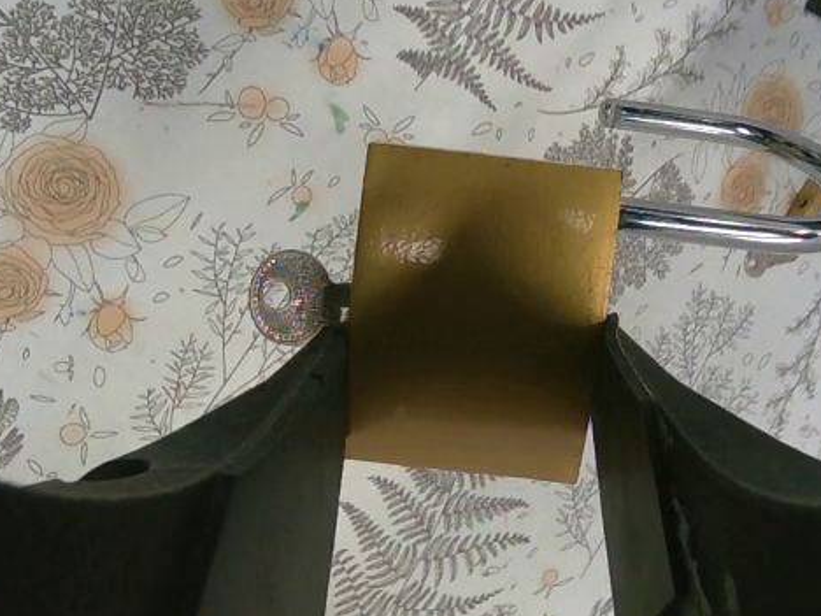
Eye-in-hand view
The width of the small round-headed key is 0.016 metres.
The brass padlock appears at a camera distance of 0.134 metres.
